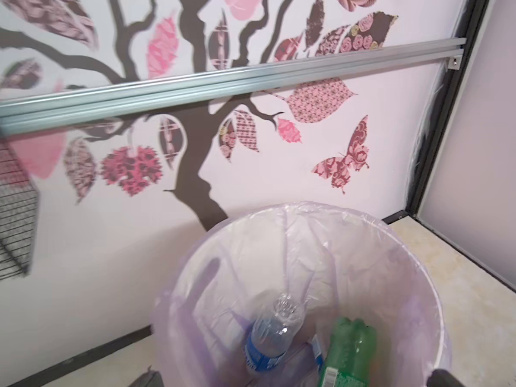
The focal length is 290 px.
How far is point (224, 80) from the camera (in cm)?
41.5
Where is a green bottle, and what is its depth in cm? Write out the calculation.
Position in the image: (345, 372)
Edge pixels: (321, 372), (368, 382)
Size in pixels = sqrt((368 - 321)**2 + (382 - 372)**2) = 48 px
Physical size ~ 6.4 cm
Distance = focal length * physical size / size in pixels = 290 * 6.4 / 48 = 38.7 cm
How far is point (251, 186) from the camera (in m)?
0.591
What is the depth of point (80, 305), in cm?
51.3
